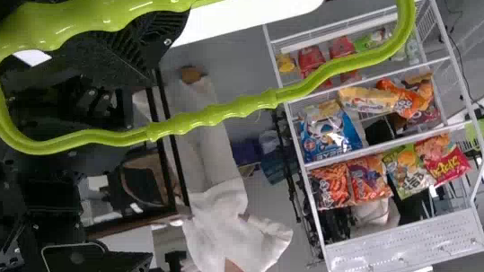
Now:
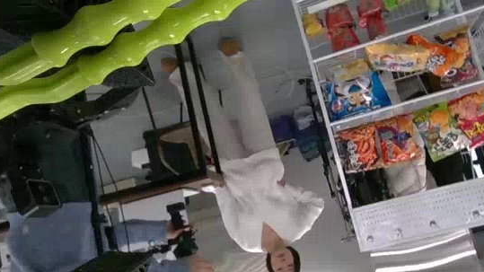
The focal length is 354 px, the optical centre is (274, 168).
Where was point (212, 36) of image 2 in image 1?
[181, 64]
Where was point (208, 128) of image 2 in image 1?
[176, 158]
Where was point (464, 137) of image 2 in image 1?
[430, 177]
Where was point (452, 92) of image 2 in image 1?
[419, 137]
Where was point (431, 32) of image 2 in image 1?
[398, 77]
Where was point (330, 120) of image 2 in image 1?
[304, 159]
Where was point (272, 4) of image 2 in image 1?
[243, 36]
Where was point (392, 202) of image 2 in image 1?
[363, 239]
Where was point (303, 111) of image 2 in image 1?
[269, 135]
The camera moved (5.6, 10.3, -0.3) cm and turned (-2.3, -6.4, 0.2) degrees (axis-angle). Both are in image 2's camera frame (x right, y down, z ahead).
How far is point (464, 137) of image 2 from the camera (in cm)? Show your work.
Same point in image 1: (430, 177)
Lens distortion: small
With the camera's turn undone = (430, 177) rotated by (2.3, 6.4, -0.2) degrees = (480, 162)
Parallax in y = 162 - 137 = 25 px
Pixels from centre = 162 - 168 = -6 px
Depth = (focal length * move down - pixels from centre * move ahead) / parallax = (354 * 10.3 - (-6) * (-0.3)) / 25 = (3646.2 - 1.8) / 25 = 3644.4 / 25 = 145.8 cm
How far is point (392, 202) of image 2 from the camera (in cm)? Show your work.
Same point in image 1: (363, 239)
Lens distortion: small
With the camera's turn undone = (363, 239) rotated by (2.3, 6.4, -0.2) degrees = (406, 226)
Parallax in y = 226 - 202 = 24 px
Pixels from centre = 226 - 168 = 58 px
Depth = (focal length * move down - pixels from centre * move ahead) / parallax = (354 * 10.3 - 58 * (-0.3)) / 24 = (3646.2 - (-17.4)) / 24 = 3663.6 / 24 = 152.7 cm
